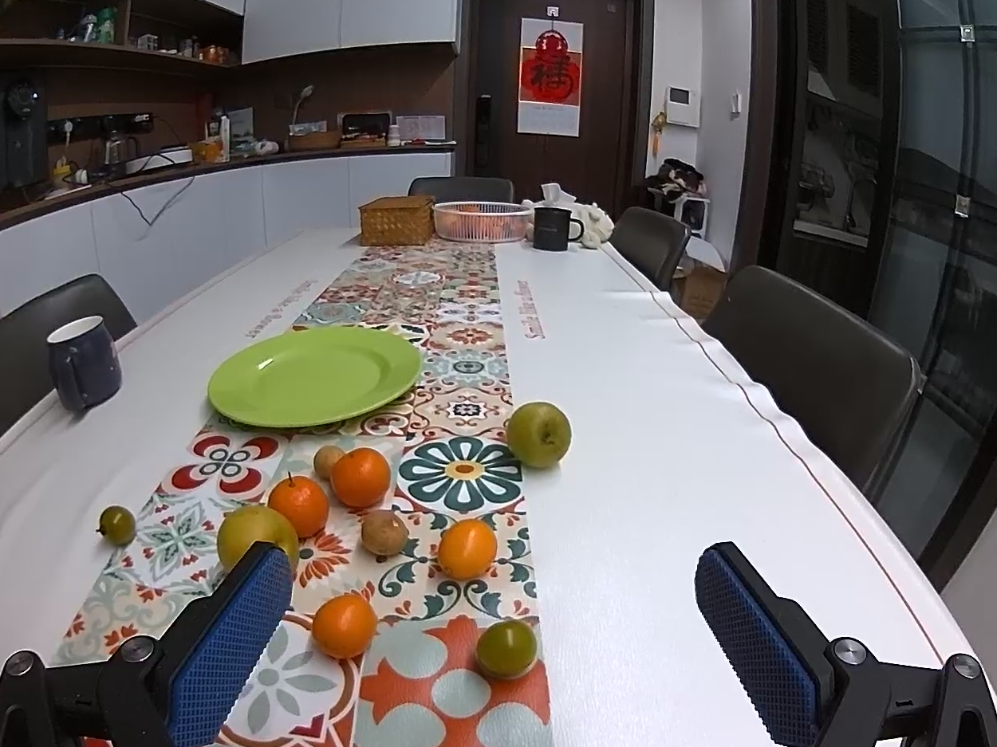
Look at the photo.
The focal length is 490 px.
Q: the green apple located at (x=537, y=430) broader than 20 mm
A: Yes
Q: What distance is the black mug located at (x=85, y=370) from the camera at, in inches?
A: 15.7 in
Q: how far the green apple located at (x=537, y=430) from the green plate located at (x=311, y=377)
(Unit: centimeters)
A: 26.0 cm
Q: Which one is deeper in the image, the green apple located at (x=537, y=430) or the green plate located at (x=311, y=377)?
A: The green plate
